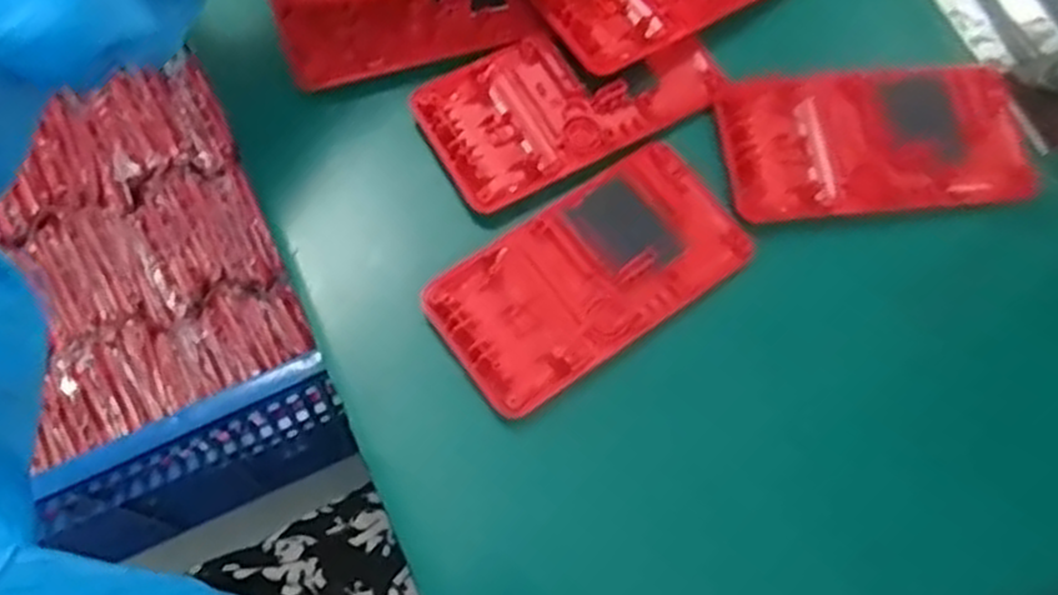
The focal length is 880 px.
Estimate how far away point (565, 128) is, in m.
0.35
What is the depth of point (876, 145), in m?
0.34
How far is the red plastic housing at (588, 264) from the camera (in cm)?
33.4
